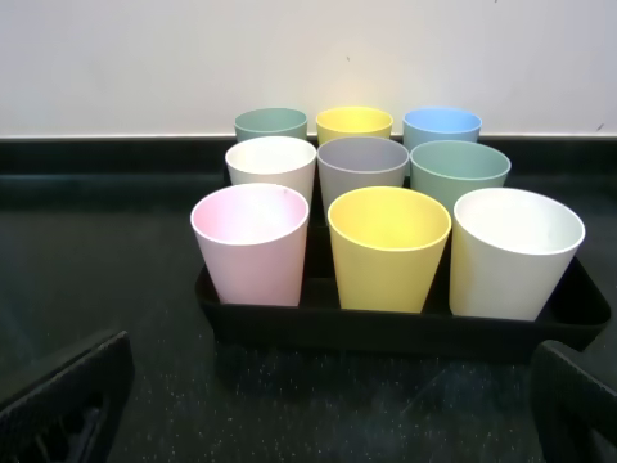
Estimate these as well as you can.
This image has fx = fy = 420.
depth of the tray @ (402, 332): 10.7 inches.
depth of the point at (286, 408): 9.9 inches.
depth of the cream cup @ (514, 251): 9.3 inches.
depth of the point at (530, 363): 10.7 inches.
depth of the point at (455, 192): 12.4 inches.
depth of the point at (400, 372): 10.7 inches.
